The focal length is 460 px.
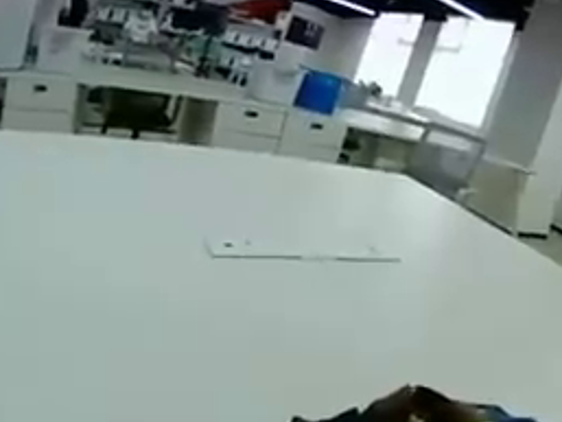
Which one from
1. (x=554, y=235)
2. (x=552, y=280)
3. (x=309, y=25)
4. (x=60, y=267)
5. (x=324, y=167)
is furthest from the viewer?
(x=309, y=25)

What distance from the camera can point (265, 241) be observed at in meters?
0.650

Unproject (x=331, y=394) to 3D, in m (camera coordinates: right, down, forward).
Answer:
(0.036, 0.150, 0.359)

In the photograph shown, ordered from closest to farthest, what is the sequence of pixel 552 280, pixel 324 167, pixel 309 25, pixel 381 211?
pixel 552 280
pixel 381 211
pixel 324 167
pixel 309 25

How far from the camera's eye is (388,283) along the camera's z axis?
59.5 centimetres

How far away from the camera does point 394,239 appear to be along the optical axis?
2.563ft

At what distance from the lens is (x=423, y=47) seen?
5893mm

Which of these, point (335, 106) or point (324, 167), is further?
point (335, 106)

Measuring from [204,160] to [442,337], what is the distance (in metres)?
0.694

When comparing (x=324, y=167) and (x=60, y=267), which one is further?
(x=324, y=167)

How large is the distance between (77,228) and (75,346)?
248mm

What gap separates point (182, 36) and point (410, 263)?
6286 millimetres

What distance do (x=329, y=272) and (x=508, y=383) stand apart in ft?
0.890

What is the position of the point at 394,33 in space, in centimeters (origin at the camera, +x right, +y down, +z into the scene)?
(145.6, -255.6, 612.2)

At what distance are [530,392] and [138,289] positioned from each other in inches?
16.60

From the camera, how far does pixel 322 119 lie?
269.5cm

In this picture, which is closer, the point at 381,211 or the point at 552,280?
the point at 552,280

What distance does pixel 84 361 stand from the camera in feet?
1.119

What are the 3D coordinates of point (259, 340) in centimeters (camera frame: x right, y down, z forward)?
(-2.4, 11.8, 42.2)

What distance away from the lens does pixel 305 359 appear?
402mm

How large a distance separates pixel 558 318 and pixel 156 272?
569mm

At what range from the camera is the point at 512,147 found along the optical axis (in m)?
4.211

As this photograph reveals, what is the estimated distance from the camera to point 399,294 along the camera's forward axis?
1.876ft
